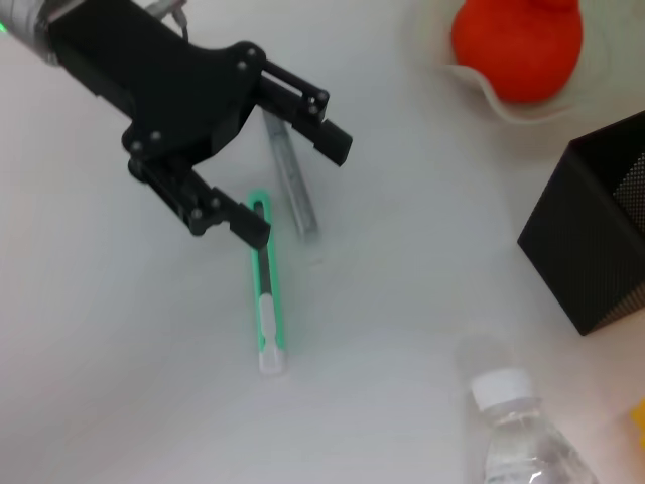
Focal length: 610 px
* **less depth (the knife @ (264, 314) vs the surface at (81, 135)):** the knife @ (264, 314)
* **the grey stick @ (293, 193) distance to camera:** 40.4 centimeters
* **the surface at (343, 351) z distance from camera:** 36.7 centimeters
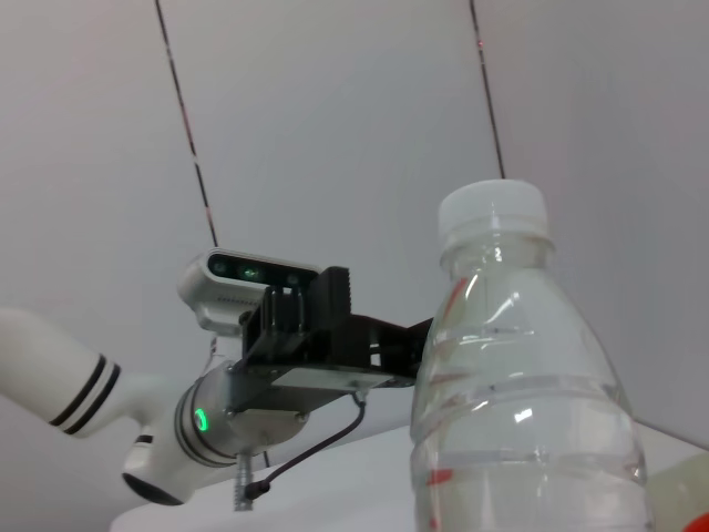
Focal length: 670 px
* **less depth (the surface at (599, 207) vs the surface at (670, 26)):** the surface at (670, 26)
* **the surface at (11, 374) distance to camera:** 46.5 centimeters
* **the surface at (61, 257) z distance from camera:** 79.5 centimeters
